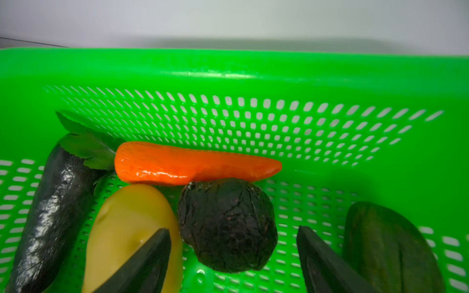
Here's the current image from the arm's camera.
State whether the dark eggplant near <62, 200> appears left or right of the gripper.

left

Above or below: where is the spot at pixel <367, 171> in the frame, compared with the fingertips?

above

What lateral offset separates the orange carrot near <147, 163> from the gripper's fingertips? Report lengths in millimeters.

left: 67 mm

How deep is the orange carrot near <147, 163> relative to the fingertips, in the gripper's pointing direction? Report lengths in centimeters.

roughly 5.1 cm

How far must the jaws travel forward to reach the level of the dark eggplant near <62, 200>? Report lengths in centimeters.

roughly 4.2 cm

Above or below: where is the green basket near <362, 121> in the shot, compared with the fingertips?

above

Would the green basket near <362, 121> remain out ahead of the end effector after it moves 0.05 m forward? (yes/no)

no

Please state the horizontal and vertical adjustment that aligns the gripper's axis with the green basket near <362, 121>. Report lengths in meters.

right: 0.077 m / up: 0.054 m

